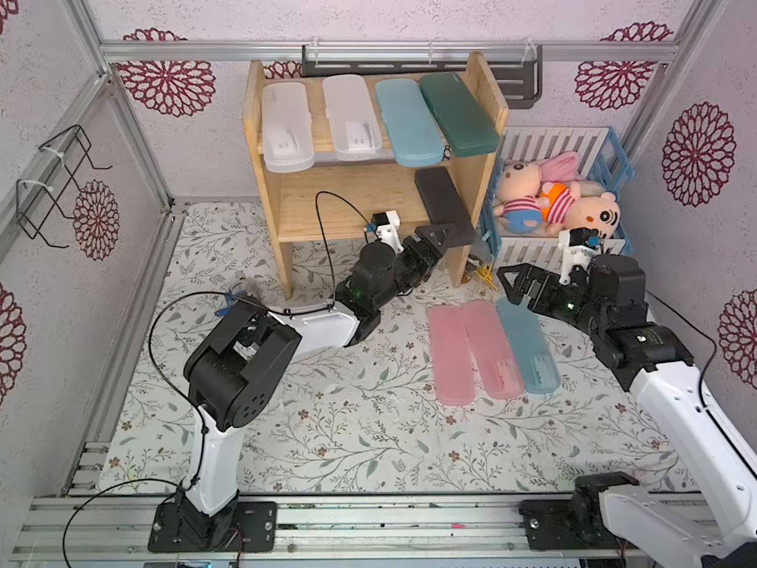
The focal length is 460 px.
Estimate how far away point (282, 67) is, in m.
1.000
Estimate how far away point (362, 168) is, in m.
1.011
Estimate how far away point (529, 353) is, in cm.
94.2
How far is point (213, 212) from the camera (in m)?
1.216
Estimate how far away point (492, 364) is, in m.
0.927
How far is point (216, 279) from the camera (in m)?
1.082
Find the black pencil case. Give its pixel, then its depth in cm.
(451, 223), 83.7 cm
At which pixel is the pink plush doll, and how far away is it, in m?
(522, 202), 1.054 m
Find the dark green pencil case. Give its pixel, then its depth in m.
(467, 131), 0.713 m
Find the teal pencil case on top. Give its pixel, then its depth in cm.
(416, 141), 70.3 cm
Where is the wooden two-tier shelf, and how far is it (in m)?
(480, 77), 0.773 m
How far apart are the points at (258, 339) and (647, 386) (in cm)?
45.8
